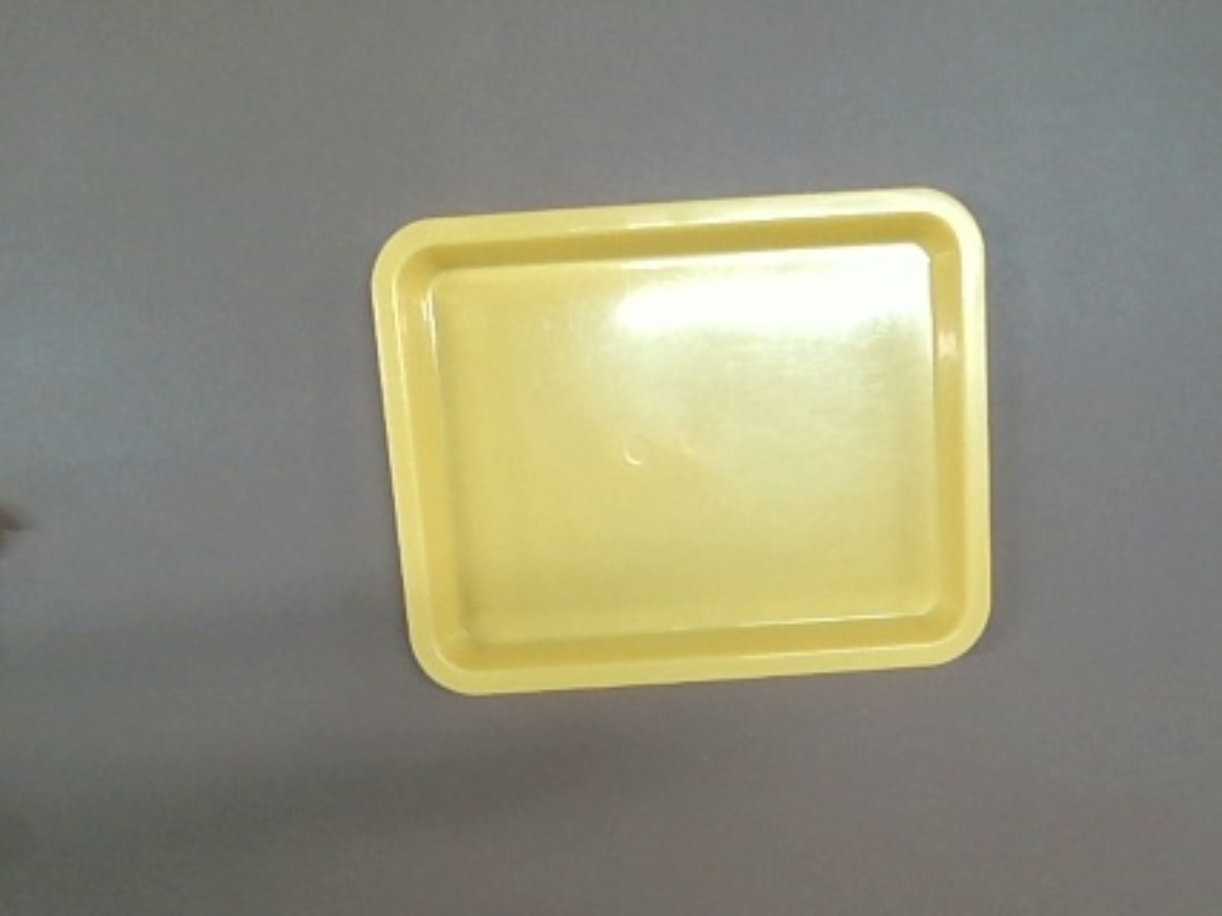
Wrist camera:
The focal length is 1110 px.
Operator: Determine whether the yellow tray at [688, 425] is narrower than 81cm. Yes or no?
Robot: Yes
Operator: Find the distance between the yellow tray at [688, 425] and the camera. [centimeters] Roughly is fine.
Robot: About 64cm
